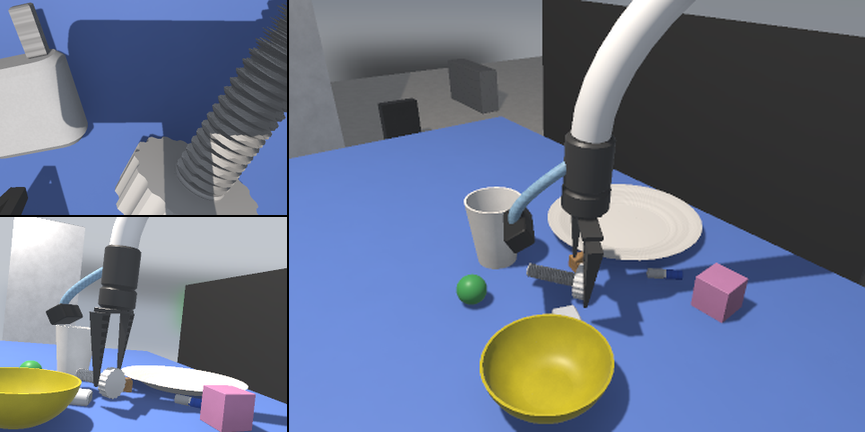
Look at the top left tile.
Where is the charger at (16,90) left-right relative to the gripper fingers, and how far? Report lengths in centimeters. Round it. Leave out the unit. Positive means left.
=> 5
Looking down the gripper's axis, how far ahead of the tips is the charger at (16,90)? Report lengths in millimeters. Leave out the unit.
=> 10
